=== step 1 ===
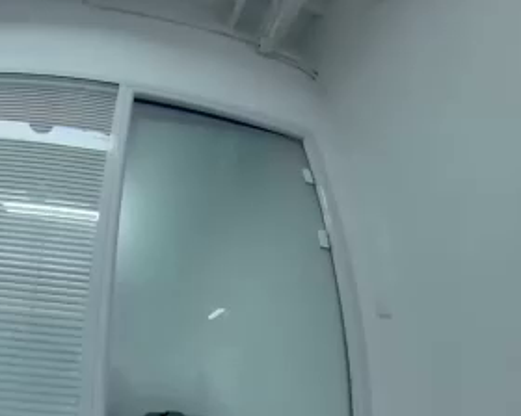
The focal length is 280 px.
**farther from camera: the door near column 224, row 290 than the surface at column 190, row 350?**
yes

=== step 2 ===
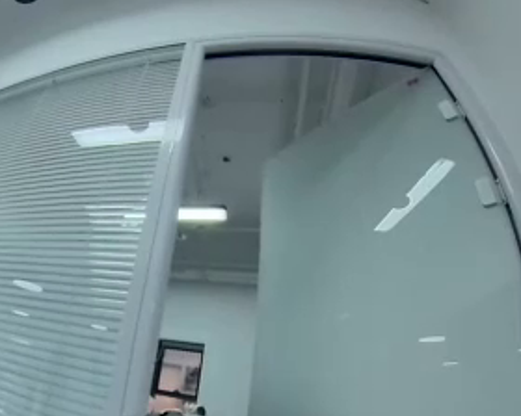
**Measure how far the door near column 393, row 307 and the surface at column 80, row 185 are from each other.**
~31.2 inches

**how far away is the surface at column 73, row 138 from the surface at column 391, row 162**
Close to 36.1 inches.

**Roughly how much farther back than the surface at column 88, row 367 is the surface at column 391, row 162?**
Depth difference is 16.5 inches.

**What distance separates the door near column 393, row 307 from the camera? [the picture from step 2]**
I'd estimate 22.8 inches.

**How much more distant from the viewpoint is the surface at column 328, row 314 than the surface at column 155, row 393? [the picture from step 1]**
It's 17.9 inches deeper.

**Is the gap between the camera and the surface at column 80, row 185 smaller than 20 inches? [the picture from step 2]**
no

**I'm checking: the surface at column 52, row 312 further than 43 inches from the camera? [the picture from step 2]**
no

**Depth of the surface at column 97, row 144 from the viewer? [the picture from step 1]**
I'd estimate 36.0 inches.

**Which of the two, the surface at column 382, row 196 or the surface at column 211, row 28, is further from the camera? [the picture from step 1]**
It would be the surface at column 211, row 28.

